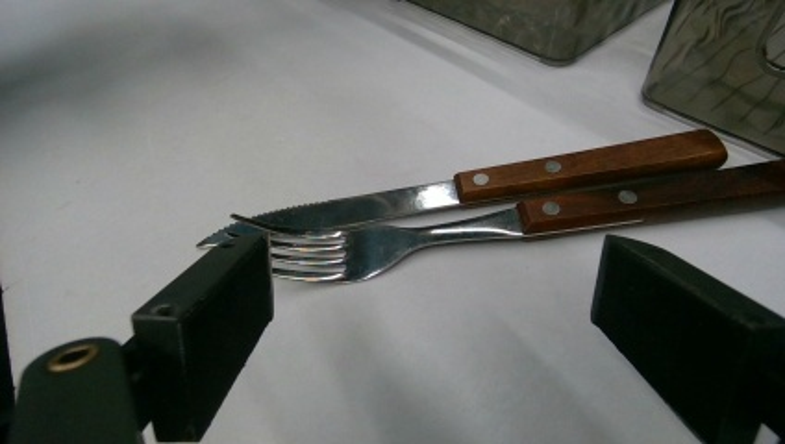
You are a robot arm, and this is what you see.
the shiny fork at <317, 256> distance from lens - 15.3 centimetres
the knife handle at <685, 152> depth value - 14.3 centimetres
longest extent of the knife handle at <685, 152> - 9.5 centimetres
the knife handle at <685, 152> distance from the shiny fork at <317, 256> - 13.9 centimetres
